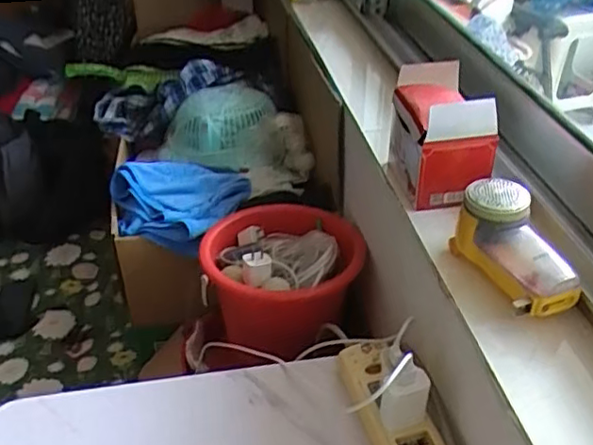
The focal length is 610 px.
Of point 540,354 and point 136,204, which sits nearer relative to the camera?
point 540,354

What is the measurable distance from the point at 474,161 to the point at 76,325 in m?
0.833

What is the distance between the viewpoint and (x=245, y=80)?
1290mm

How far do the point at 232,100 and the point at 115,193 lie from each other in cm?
26.9

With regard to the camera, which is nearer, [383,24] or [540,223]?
[540,223]

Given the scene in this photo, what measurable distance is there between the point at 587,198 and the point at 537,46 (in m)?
1.760

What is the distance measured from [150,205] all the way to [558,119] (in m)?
0.588

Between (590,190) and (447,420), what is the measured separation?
306 mm

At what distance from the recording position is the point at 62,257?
4.366ft

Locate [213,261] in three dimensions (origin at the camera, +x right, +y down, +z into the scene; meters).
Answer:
(-0.112, 0.053, 0.823)

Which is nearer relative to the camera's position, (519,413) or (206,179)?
(519,413)

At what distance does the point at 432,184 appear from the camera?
2.011ft

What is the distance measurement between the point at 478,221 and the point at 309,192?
507 millimetres

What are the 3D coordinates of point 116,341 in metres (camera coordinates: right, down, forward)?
(-0.319, 0.212, 1.083)

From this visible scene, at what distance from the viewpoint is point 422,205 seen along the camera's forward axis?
62.8cm

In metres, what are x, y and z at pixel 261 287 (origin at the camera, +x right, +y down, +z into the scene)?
(-0.043, 0.079, 0.752)

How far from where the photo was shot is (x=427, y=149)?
59.8 centimetres

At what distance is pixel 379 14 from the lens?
3.372ft

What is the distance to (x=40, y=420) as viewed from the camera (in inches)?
23.65

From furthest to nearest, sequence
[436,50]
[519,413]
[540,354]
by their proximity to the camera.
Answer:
[436,50] > [540,354] > [519,413]

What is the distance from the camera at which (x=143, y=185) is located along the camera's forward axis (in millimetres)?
982

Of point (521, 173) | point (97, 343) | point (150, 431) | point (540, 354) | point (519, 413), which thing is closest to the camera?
point (519, 413)

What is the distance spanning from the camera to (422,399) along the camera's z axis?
54.6 cm
